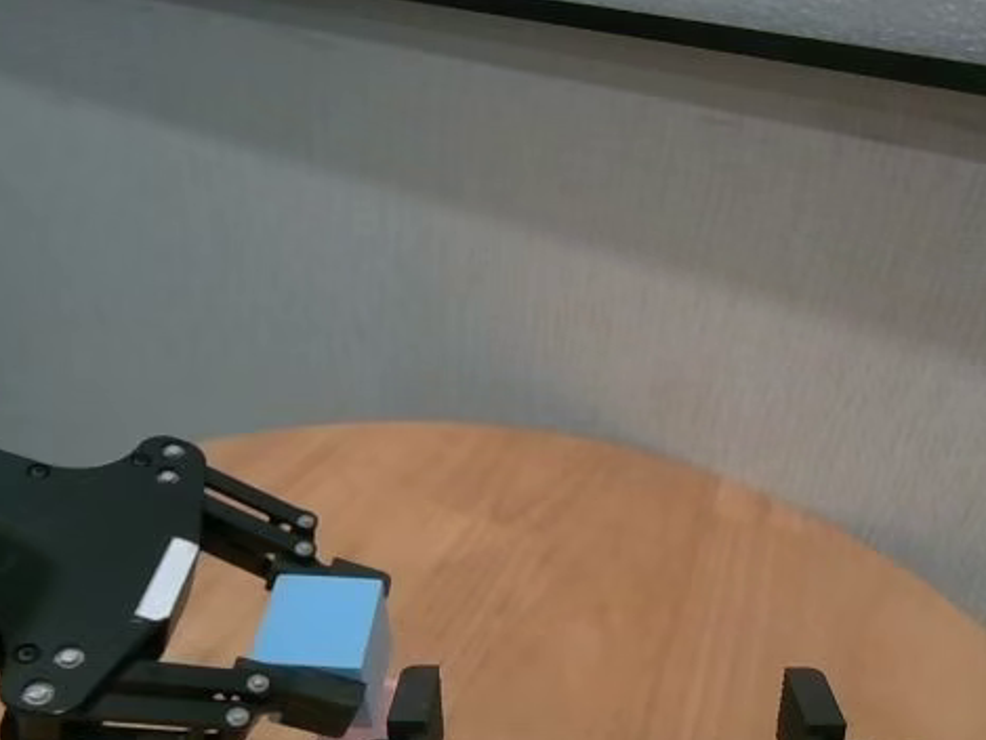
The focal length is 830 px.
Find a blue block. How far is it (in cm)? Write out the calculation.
Position in the image: (326, 623)
Edge pixels: (258, 635), (389, 655)
Size in pixels = √((389 - 258)² + (655 - 635)²) = 133 px
Actual size ≈ 3.6 cm
Distance from the camera = focal length × actual size / size in pixels = 830 × 3.6 / 133 = 22.5 cm
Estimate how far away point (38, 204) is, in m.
0.831
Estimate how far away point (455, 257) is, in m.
0.569
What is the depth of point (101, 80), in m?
0.697
